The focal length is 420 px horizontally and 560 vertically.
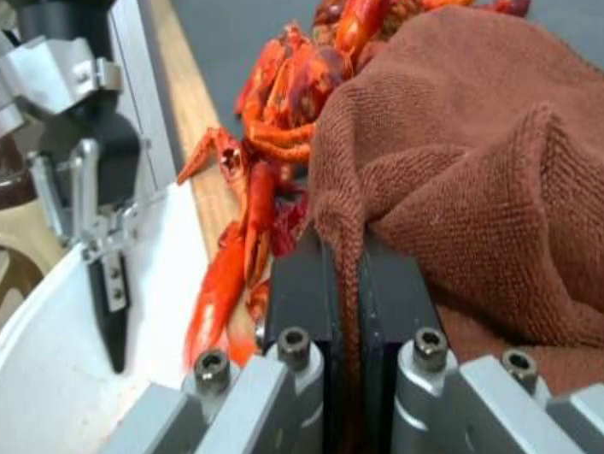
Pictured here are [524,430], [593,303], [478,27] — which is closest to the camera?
[524,430]

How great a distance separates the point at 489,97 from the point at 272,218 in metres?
0.10

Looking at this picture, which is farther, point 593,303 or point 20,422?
point 20,422

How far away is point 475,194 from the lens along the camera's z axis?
11.2cm

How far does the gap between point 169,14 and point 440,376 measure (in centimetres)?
33.2

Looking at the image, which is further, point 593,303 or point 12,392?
point 12,392

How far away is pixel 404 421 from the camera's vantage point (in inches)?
3.42

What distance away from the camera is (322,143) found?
133mm

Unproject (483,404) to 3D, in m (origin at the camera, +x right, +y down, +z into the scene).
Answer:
(0.031, 0.023, 0.070)

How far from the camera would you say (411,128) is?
0.15 m

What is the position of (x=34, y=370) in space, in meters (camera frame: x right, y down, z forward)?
(-0.147, 0.060, 0.229)

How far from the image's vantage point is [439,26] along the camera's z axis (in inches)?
7.54

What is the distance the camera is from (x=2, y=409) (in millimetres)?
209

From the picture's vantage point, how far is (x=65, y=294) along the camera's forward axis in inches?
9.97

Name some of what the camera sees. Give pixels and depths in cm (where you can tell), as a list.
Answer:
- red-orange shrimp [280, 106]
- white container [55, 401]: 23.5 cm
- rust-brown towel [542, 179]: 11.0 cm

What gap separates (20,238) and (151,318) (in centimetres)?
65.5

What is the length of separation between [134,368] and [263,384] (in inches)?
9.48

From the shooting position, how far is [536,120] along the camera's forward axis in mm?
108
